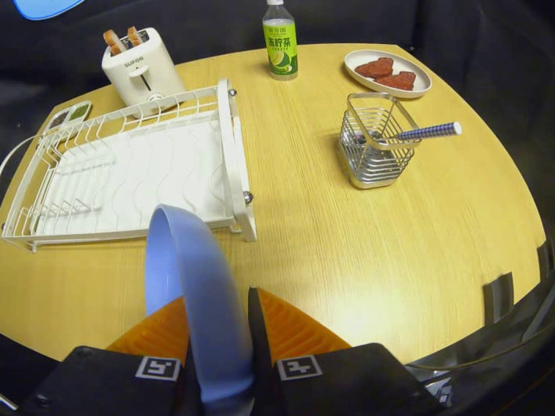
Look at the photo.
Prompt: the depth at pixel (156, 257)?
Response: 21.5cm

Prompt: the depth at pixel (288, 187)?
Response: 32.8cm

Prompt: What's the z-distance of pixel (76, 333) from the camera?
Response: 22.0cm

Prompt: How far is pixel (365, 298) from me, looking through this camera?
Response: 25.0cm

Prompt: Using depth, how far is pixel (173, 198) from pixel (156, 257)?
Response: 12.4cm

Prompt: What is the distance between the camera and pixel (297, 230)?
Response: 29.7cm

Prompt: What is the depth value of pixel (173, 198)?
Response: 31.6cm

